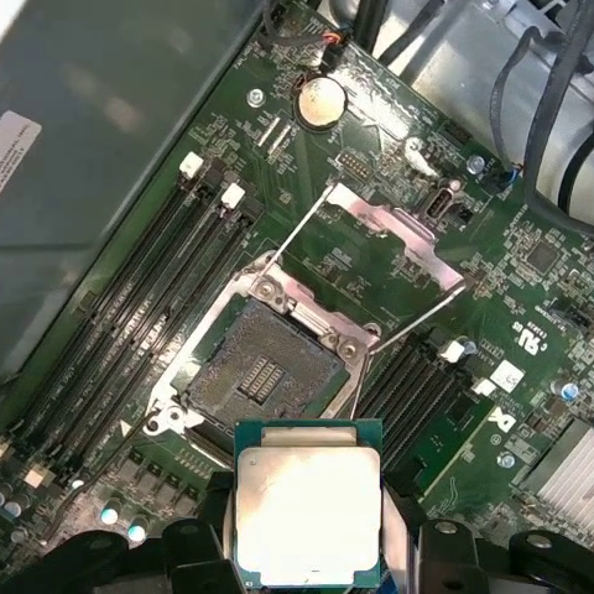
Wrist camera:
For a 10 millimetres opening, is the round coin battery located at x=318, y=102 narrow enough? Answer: no
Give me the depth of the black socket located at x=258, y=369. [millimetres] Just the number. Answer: 225
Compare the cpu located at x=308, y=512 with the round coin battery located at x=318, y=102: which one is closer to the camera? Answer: cpu
